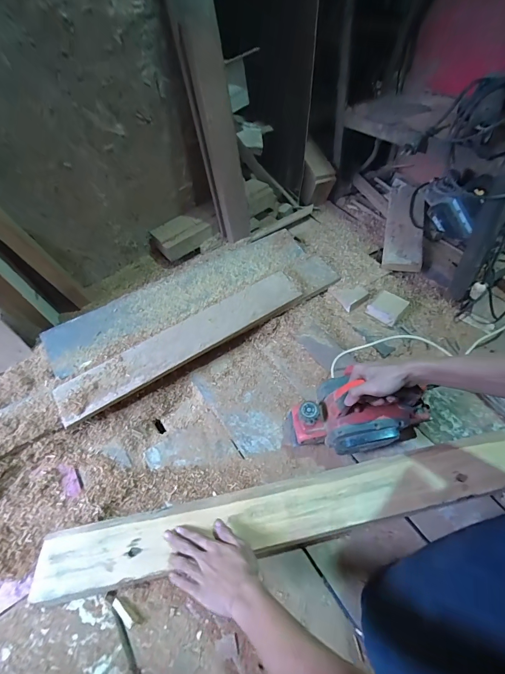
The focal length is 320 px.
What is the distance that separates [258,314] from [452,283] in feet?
1.768

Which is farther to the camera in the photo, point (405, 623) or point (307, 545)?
point (307, 545)

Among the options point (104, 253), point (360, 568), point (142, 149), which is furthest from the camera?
point (104, 253)

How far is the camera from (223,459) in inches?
26.90

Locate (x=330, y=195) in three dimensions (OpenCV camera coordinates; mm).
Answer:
(279, -508, 1140)

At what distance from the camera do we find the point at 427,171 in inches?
41.38

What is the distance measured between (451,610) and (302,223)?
3.287ft

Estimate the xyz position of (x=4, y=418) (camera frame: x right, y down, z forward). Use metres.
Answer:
(-0.548, 0.179, 0.701)

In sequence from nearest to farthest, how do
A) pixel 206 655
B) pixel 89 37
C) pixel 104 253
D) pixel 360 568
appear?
1. pixel 206 655
2. pixel 360 568
3. pixel 89 37
4. pixel 104 253

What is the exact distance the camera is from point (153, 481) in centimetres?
65.7

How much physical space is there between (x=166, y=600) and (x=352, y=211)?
1.179 m

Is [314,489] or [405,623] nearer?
[405,623]

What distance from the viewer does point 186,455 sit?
27.17 inches

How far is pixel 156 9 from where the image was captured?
0.659m

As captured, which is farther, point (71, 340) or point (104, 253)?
point (104, 253)

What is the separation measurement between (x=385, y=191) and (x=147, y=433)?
43.20 inches

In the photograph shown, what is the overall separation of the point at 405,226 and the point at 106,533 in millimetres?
1062

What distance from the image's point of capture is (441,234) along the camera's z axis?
3.035 ft

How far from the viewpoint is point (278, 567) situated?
56.8cm

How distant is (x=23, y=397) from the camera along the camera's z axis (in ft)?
2.417

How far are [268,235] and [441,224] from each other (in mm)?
504

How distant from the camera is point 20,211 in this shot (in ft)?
2.511

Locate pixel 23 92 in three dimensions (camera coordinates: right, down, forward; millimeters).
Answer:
(-454, -485, 630)
